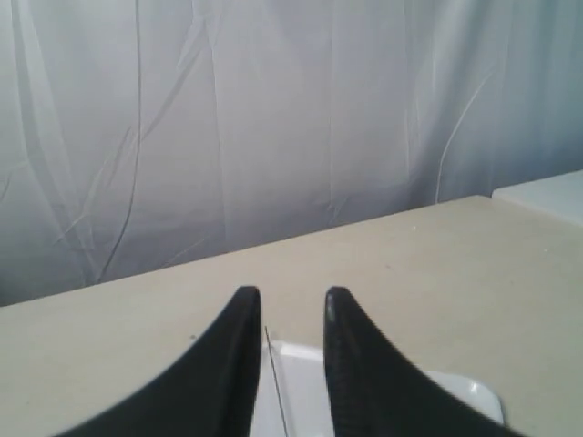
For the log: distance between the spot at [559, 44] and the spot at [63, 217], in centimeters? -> 119.7cm.
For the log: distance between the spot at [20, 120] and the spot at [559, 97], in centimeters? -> 124.8cm.
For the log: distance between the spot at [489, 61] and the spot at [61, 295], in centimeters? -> 100.8cm.
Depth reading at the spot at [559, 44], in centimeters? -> 113.3cm.
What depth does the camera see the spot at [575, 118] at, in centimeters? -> 125.4cm.
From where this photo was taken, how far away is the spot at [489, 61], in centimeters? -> 106.1cm.
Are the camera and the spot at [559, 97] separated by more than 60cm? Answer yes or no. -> Yes.
